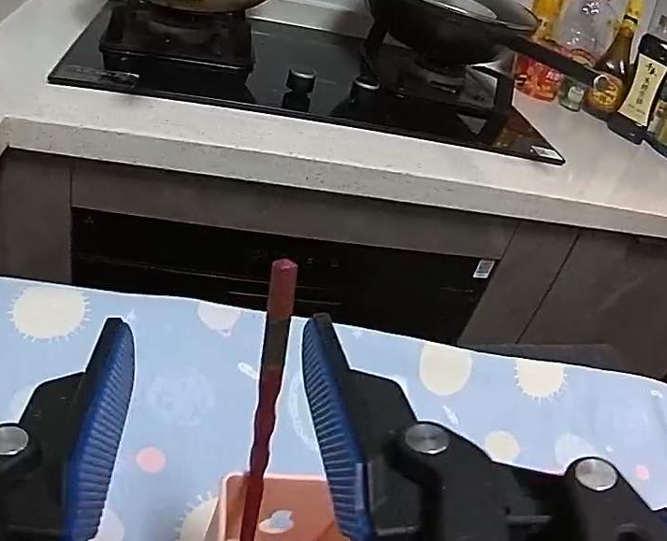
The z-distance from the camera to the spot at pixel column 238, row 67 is 79.1 cm.
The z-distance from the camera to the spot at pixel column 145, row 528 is 32.5 cm.
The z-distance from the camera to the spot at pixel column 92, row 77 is 65.1 cm.
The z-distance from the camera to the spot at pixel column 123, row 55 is 72.2 cm.
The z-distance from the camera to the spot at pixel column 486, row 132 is 84.4 cm.
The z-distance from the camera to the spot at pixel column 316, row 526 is 26.4 cm.
